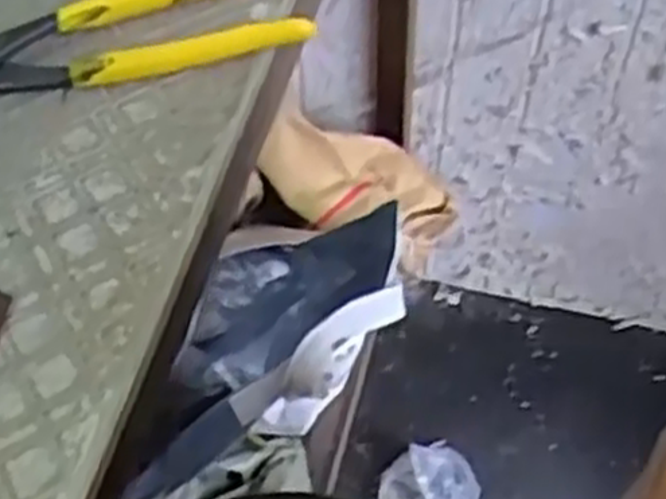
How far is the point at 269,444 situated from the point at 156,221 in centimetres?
61.1

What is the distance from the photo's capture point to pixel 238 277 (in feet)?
3.55

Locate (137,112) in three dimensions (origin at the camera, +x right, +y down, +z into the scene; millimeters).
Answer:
(-83, -58, 434)

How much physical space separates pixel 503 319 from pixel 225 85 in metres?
0.85

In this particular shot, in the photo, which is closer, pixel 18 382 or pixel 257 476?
pixel 18 382

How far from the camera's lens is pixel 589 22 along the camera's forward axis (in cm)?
87.2

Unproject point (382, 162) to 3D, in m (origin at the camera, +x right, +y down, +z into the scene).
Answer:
(0.049, -0.086, 1.006)

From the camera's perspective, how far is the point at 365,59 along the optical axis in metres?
1.02

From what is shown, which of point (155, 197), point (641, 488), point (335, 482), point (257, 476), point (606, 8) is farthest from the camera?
point (335, 482)

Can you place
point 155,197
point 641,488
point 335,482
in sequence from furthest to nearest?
1. point 335,482
2. point 155,197
3. point 641,488

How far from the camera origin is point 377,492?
1102 mm

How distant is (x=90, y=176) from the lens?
0.41 meters

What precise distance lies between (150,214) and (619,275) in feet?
2.78

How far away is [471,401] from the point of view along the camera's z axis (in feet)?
3.90

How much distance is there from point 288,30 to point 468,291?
848 millimetres

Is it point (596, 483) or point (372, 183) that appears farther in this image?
point (596, 483)

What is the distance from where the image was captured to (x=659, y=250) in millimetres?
1104

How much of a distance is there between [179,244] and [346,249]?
2.150 feet

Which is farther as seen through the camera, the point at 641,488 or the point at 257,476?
the point at 257,476

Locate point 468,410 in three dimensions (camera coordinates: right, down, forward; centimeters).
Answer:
(15.5, 18.4, 118.4)

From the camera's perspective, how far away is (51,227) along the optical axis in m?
0.40

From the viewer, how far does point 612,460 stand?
3.729ft

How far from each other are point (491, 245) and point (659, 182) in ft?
0.72
